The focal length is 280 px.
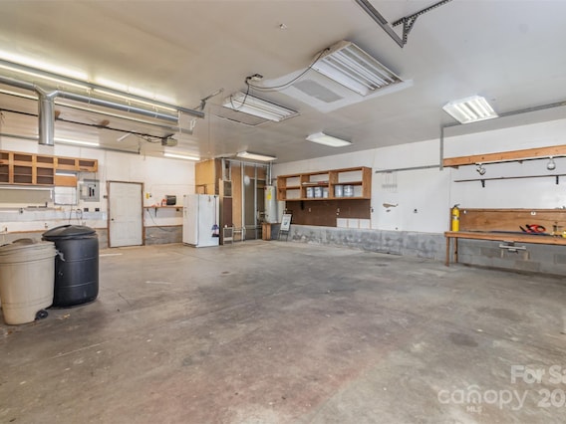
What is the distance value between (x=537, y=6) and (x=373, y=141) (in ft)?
15.6

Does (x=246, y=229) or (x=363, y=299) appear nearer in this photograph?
(x=363, y=299)

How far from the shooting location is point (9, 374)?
2143mm

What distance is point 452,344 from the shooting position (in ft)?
7.93

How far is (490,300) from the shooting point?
356cm

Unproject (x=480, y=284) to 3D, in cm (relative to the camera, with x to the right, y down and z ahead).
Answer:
(320, 116, 431)

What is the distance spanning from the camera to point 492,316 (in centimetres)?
304

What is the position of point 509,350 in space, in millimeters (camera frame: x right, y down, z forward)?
(1960, 1198, 2295)

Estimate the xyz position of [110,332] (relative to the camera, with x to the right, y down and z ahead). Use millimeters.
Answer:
(-1696, 1194, 2810)

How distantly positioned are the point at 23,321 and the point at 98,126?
4.05m

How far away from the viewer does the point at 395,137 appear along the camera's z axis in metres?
6.48

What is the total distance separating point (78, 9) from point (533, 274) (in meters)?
7.46

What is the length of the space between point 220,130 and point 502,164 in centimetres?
596

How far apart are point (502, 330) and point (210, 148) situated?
731 centimetres

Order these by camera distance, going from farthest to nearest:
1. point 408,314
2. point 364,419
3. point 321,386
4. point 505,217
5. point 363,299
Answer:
point 505,217 > point 363,299 > point 408,314 > point 321,386 > point 364,419

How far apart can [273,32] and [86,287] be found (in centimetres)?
372

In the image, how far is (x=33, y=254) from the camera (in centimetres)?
309

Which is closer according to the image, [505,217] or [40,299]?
[40,299]

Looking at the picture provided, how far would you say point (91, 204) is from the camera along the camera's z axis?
815 cm

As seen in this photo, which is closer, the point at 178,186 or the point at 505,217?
the point at 505,217

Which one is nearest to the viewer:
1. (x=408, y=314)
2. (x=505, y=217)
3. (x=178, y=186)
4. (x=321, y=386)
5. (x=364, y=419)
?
(x=364, y=419)

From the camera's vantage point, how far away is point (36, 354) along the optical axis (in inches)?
95.5

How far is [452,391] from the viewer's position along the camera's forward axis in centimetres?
180
